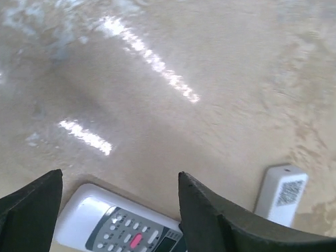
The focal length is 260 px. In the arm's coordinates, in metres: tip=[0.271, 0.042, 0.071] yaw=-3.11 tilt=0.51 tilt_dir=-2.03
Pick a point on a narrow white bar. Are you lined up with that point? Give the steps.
Narrow white bar: pixel (282, 194)
Going straight down, the gripper lands at: (102, 135)
Gap right in the image ≈ 0.175 m
Gap up in the image ≈ -0.075 m
Image right, in the arm's axes = (cos(yaw), sin(yaw)) = (cos(-3.11), sin(-3.11)) = (-1.000, -0.032)
Image up, in the arm's axes = (-sin(yaw), cos(yaw)) = (0.032, -1.000)
Move = gap right × image right + gap up × image up = 0.175 × (-1.000, -0.032) + (-0.075) × (0.032, -1.000) = (-0.177, 0.069) m
Goal = tip + move = (0.271, 0.042) + (-0.177, 0.069) = (0.094, 0.111) m
Distance to move = √((-0.177)² + 0.069²) = 0.190 m
Lined up (within 0.02 m)? 0.190 ≥ 0.02, so no
